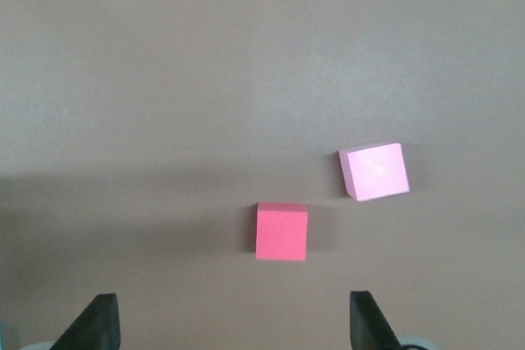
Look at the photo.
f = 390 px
How far to the left or right of where the gripper is pointing is the reddish-pink block at pixel column 282, row 223?
=> right by 39 millimeters
How far ahead along the tool axis is the reddish-pink block at pixel column 282, row 223 from the TCP?
=> 300 millimeters
